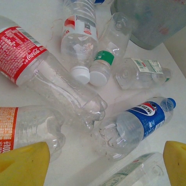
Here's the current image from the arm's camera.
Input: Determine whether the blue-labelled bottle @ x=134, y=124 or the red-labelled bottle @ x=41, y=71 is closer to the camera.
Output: the red-labelled bottle
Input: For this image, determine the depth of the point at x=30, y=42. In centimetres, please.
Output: 19.3 centimetres
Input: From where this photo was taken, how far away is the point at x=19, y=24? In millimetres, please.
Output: 273 millimetres
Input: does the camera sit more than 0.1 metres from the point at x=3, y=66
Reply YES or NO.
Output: YES
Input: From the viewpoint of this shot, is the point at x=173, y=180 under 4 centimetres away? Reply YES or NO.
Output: NO
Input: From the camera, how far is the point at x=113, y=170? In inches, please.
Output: 9.3 inches
